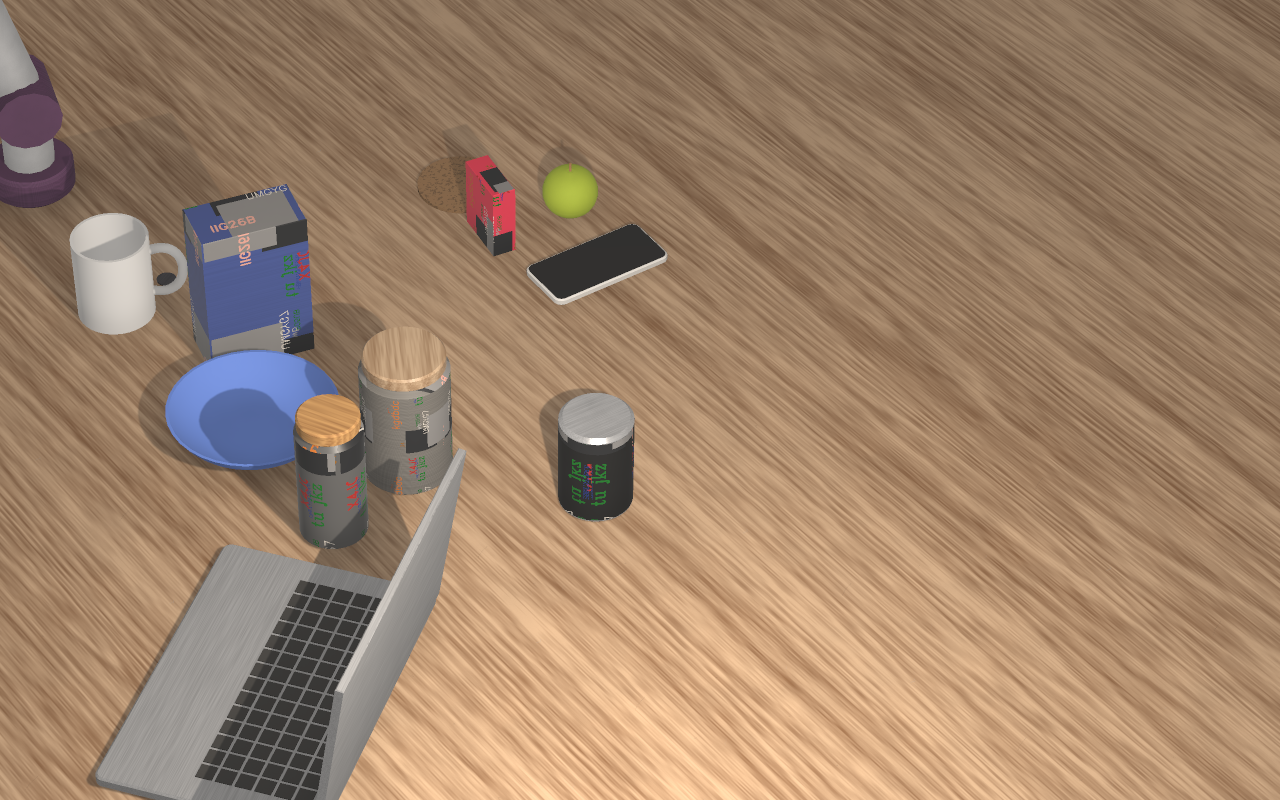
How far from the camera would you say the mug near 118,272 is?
357 cm.
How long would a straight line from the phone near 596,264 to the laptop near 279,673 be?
67 cm.
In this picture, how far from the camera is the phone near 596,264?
370 cm.
